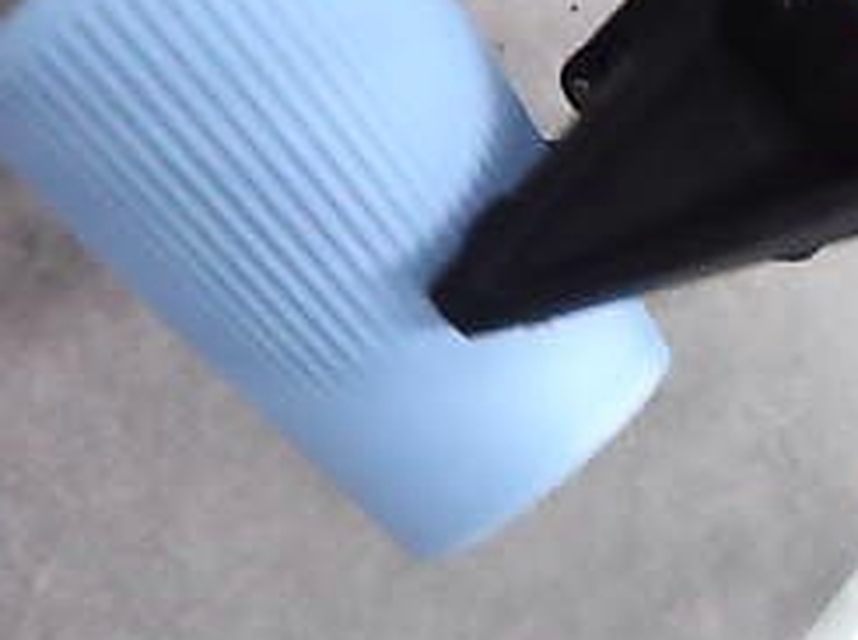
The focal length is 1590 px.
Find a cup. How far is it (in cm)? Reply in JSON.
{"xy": [257, 103], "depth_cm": 22.4}
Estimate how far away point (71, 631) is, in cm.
40.8
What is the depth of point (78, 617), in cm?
41.1
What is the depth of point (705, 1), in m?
0.266
